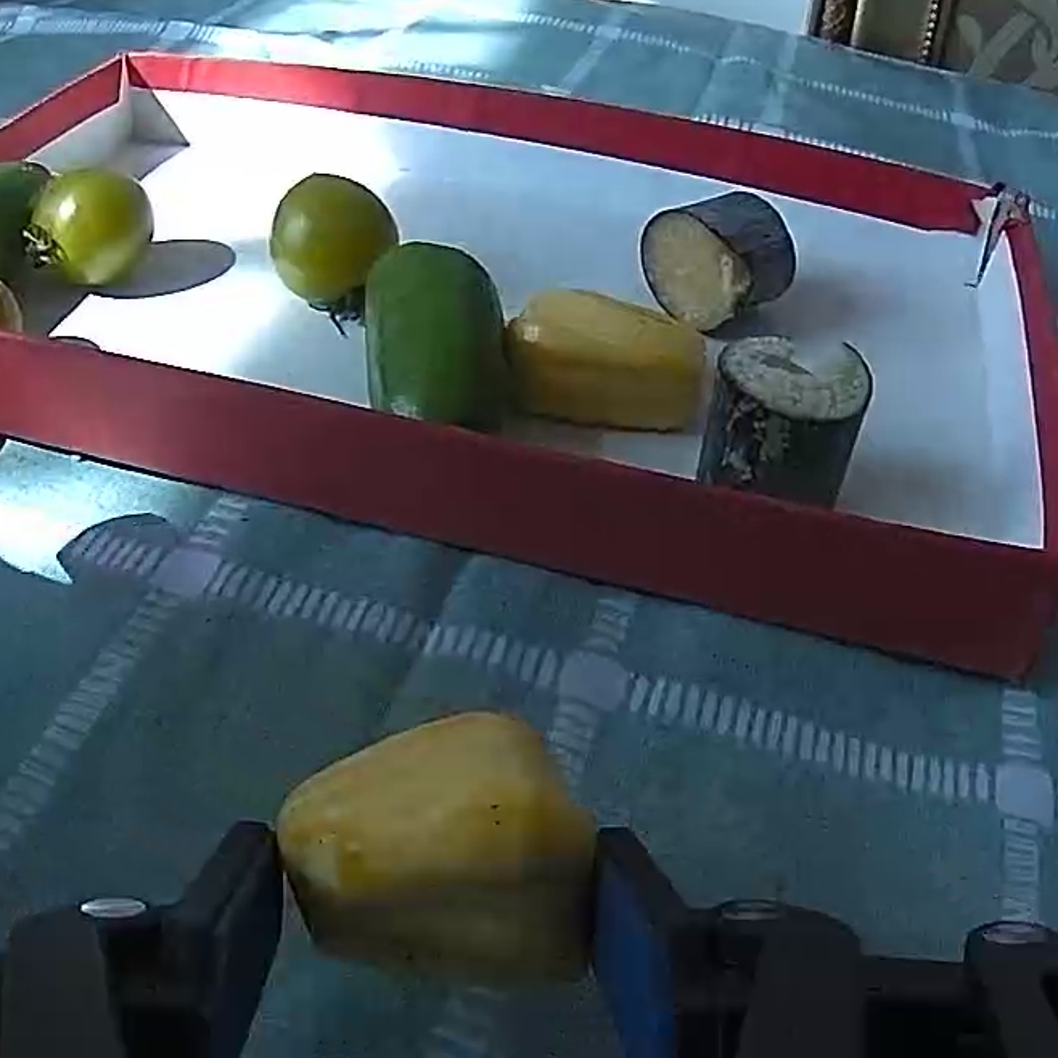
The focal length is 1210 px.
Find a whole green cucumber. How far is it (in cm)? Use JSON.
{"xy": [428, 303], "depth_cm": 27.1}
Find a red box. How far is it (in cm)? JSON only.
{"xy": [983, 367], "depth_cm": 32.3}
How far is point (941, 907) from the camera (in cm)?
19.6
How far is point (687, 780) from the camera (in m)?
0.216
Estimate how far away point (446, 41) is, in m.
0.523
